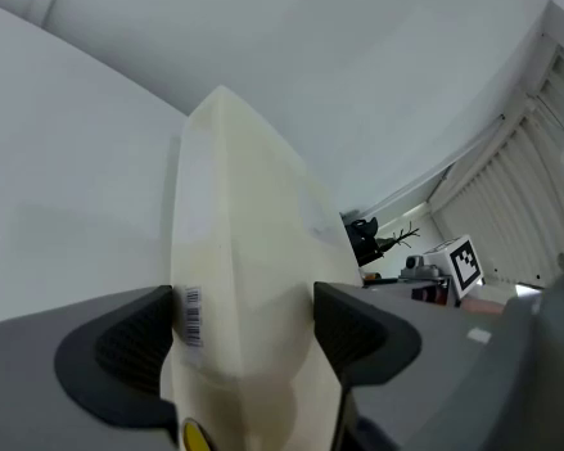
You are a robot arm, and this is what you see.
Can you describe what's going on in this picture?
A pale, cream-coloured box-like object with a barcode stands upright between two black gripper fingers, on or near a grey surface. Behind it are plain white walls, and off to the right there is some equipment with a black-and-white square marker on it. The view is strongly tilted and distorted by the wide lens.
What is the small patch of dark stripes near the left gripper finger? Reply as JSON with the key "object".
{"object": "barcode"}
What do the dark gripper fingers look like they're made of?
They look like they're made of black plastic or rubber.
Estimate the distance between the camera and the package near (x=239, y=240). (in centimetres)
The depth is 7.9 cm.
Checking: how far is the package near (x=239, y=240) from the point at (x=202, y=80)? (in centimetres)
32.8 cm
What depth does the camera see the point at (x=202, y=80) at? (in centimetres)
The point at (x=202, y=80) sits about 25.5 cm away.
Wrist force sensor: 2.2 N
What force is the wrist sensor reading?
It reads 2.2 N.
